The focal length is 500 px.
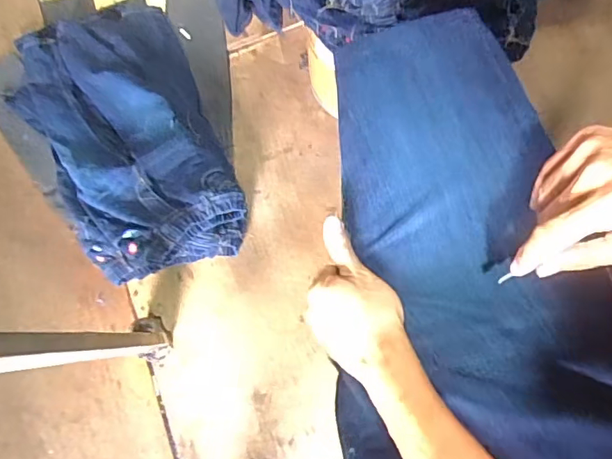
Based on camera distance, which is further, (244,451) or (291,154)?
(291,154)

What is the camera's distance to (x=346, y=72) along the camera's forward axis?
476mm

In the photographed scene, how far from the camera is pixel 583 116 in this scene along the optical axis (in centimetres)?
153.5

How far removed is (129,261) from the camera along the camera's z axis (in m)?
1.22

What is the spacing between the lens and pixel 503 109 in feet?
1.50

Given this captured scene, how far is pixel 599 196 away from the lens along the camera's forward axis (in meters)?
0.32

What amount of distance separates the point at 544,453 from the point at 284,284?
1.00m

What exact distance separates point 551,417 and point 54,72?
1.50m

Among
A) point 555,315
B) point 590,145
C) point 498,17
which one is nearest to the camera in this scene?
point 590,145

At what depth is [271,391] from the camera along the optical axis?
1295 millimetres

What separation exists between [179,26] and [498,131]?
4.192 feet

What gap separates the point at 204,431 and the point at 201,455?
2.20 inches

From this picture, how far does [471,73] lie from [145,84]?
1.07 m

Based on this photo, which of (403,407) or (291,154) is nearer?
(403,407)

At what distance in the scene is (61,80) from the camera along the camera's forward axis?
1418 mm

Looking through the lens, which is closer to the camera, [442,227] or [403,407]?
[403,407]

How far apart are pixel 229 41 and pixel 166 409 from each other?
106.3 centimetres

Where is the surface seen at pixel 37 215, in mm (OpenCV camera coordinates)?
(-767, -40, 1436)

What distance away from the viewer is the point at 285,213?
140.0 cm

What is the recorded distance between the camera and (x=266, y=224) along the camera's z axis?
4.559 feet

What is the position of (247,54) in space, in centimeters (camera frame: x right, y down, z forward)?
(-17.7, -53.2, 152.6)

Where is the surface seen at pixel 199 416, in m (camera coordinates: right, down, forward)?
(-0.273, 0.477, 1.289)

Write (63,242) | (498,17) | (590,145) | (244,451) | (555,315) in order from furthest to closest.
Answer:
(63,242), (244,451), (498,17), (555,315), (590,145)
